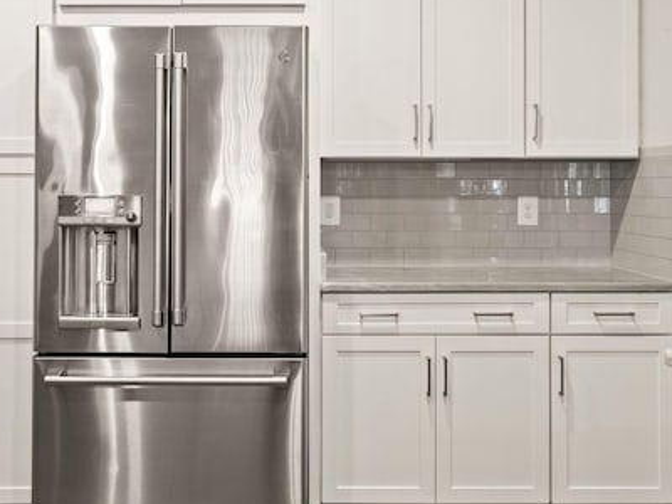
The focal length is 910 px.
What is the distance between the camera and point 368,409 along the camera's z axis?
3.38m

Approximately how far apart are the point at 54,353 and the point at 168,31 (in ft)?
3.74

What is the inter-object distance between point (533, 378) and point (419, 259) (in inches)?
31.2

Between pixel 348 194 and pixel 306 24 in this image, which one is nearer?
pixel 306 24

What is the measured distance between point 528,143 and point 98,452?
2.00m

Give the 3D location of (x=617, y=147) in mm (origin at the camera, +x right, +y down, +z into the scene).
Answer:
(1118, -419, 3656)

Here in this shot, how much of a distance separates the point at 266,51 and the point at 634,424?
1909 millimetres

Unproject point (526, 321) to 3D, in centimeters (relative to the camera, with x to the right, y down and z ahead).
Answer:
(70, 26, 340)

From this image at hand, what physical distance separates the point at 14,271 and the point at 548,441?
6.71 feet

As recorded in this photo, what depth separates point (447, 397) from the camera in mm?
3389

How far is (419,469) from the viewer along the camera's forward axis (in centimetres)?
341

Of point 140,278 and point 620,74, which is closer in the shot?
point 140,278

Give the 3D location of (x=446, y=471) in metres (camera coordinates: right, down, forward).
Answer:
(0.40, 0.81, 3.42)

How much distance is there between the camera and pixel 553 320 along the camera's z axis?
340 cm

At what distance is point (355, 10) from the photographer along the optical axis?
3.57 meters

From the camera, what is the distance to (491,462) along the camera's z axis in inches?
135

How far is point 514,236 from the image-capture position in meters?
3.99

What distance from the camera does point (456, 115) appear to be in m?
3.62

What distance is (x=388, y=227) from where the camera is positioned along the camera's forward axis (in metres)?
3.95

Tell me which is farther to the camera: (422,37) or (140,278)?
(422,37)

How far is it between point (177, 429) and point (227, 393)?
204 mm
